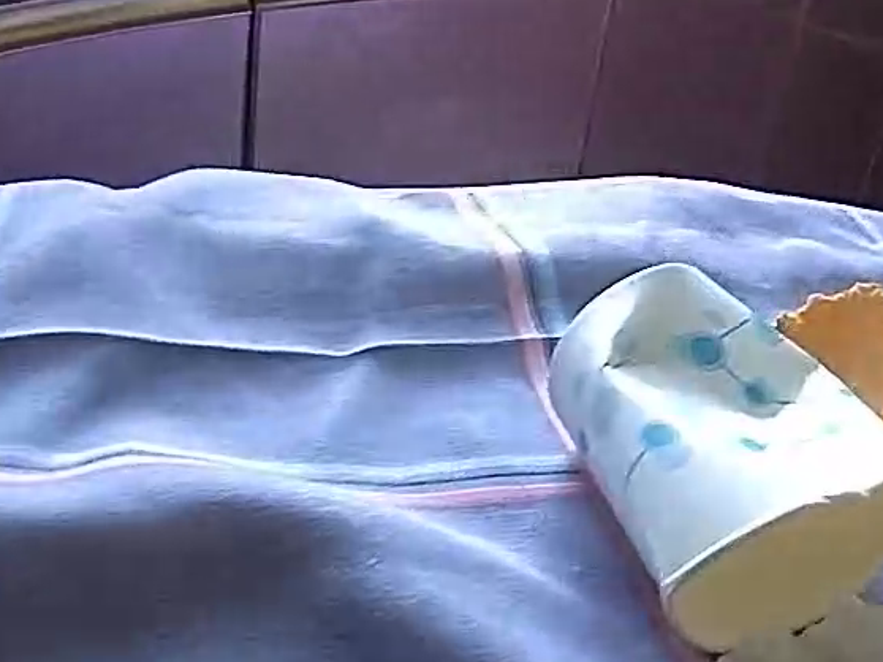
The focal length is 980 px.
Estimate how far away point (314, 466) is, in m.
0.23
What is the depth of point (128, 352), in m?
0.24
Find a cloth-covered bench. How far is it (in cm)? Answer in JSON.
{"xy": [37, 547], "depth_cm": 17.9}
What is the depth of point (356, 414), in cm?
25.0
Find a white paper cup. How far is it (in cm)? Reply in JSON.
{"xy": [735, 471], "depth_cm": 19.2}
